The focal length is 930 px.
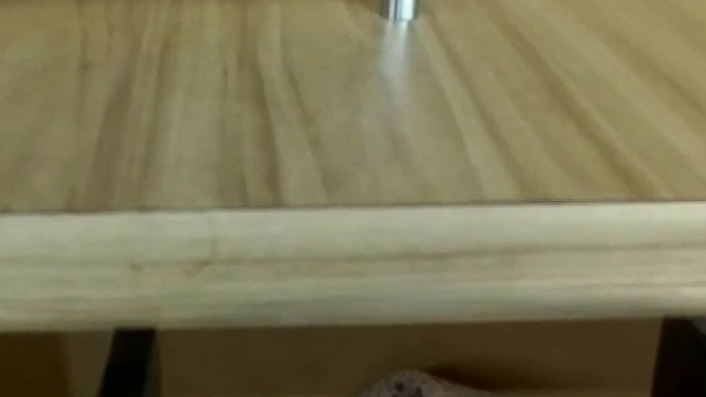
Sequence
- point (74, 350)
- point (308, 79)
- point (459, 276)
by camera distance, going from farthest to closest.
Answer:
point (74, 350) → point (308, 79) → point (459, 276)

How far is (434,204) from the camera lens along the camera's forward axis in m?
0.131

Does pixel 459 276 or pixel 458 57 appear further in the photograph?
pixel 458 57

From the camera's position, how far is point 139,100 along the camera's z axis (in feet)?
0.502

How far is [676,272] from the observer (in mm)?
140

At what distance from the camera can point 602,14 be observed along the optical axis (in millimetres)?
201

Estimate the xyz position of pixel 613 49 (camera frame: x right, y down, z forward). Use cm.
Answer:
(4.8, -2.8, 18.5)

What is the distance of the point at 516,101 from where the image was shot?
0.530ft

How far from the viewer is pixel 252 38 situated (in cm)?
18.0

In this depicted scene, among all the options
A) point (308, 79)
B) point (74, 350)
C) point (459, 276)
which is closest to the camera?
point (459, 276)

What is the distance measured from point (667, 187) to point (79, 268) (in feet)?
0.274

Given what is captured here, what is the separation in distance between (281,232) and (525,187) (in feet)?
0.116

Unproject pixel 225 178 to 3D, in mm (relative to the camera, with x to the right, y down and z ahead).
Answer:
(-18, -3, 133)

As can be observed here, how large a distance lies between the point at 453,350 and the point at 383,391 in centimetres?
2.6

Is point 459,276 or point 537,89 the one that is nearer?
point 459,276

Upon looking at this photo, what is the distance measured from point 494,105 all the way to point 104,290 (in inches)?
2.85

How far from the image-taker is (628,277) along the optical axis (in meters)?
0.139

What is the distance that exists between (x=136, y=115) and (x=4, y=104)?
2.2 cm

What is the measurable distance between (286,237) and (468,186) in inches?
1.08

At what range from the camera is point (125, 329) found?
143 mm

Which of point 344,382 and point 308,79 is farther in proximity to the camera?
point 344,382

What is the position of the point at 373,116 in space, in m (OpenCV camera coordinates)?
(0.003, -0.013, 0.153)

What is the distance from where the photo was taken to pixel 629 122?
0.516 feet
